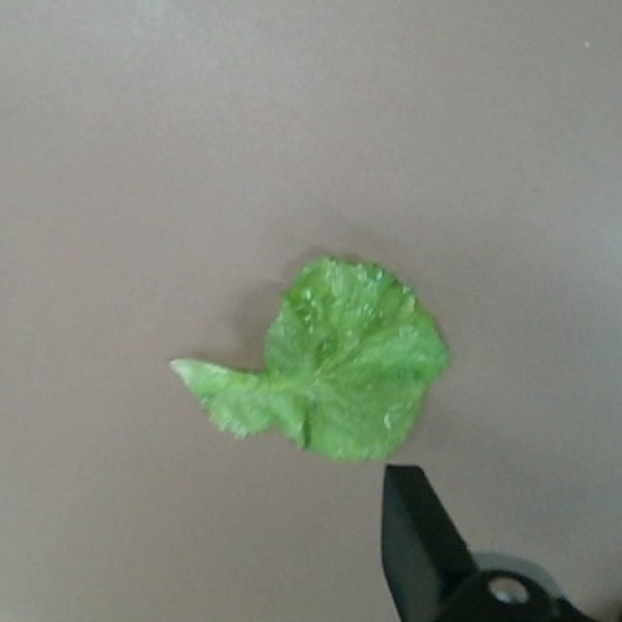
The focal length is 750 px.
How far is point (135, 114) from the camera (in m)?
0.478
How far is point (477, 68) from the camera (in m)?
0.442
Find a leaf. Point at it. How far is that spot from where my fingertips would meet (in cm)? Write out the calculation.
Where the fingertips would meet: pixel (162, 506), depth ~ 16.4 cm
Leaf: pixel (354, 352), depth ~ 46.0 cm
Forward = object depth - fingertip depth = 46.0 - 16.4 = 29.6 cm
Right of the fingertips ~ 10.0 cm
Down from the fingertips ~ 1.6 cm
Total distance = sqrt(forward**2 + right**2 + down**2) = sqrt(29.6**2 + 10.0**2 + 1.6**2) = 31.3 cm
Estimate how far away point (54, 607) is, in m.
0.531
